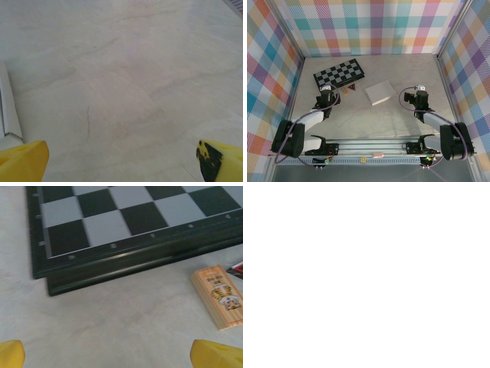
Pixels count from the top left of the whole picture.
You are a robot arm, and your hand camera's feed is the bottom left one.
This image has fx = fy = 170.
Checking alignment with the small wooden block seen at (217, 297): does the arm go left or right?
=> I'm going with right.
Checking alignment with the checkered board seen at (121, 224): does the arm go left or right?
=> I'm going with right.
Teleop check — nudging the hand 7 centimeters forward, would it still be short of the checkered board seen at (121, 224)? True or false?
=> true
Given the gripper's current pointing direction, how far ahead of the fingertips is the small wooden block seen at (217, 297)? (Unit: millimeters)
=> About 66 millimeters, forward only.
